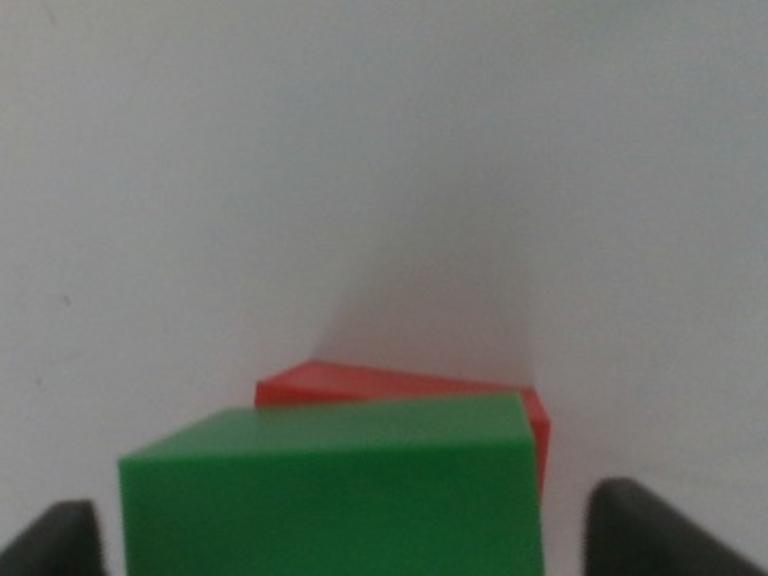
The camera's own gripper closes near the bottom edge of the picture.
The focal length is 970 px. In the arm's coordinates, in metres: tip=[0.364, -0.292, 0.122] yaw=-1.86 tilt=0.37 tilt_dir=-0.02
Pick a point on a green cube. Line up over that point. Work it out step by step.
Green cube: pixel (336, 562)
Going straight down, the gripper lands at: (352, 572)
Offset right in the image: about -0.001 m
Offset up in the image: about 0.004 m
Image right, in the arm's axes = (cos(yaw), sin(yaw)) = (cos(-1.86), sin(-1.86)) = (-0.285, -0.958)
Image up, in the arm's axes = (-sin(yaw), cos(yaw)) = (0.958, -0.285)
Move = offset right * image right + offset up * image up = -0.001 * (-0.285, -0.958) + 0.004 * (0.958, -0.285) = (0.004, 0.000) m
Target = tip + move = (0.364, -0.292) + (0.004, 0.000) = (0.368, -0.292) m
Length of the move = sqrt(0.004^2 + 0.000^2) = 0.004 m
Lined up to begin with (within 0.02 m)? 0.004 < 0.02, so yes
